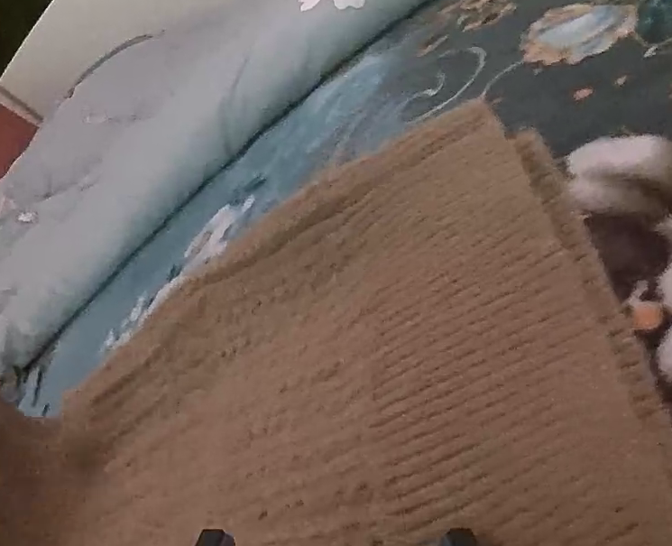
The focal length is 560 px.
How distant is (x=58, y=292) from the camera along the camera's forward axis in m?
0.66

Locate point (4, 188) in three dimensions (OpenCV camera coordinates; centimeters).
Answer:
(-67.7, -21.0, 98.6)

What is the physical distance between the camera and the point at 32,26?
1.59m

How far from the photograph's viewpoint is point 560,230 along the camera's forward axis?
161 mm

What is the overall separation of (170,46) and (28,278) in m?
0.83

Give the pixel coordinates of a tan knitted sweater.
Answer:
[354,377]

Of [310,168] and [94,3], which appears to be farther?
[94,3]

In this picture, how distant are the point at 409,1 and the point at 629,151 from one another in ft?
1.09

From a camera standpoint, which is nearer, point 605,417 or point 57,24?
point 605,417

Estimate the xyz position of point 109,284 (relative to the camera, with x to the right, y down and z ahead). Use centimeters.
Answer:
(-27.2, 0.6, 62.5)

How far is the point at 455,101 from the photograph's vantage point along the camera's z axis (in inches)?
11.66

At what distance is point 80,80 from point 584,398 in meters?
1.58

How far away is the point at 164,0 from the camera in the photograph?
1574 millimetres

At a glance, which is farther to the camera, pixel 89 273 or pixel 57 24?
pixel 57 24

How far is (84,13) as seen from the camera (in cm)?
157.8

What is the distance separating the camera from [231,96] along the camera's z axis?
0.52 metres

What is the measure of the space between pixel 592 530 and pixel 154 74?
1310mm

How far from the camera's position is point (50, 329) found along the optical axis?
0.68 meters
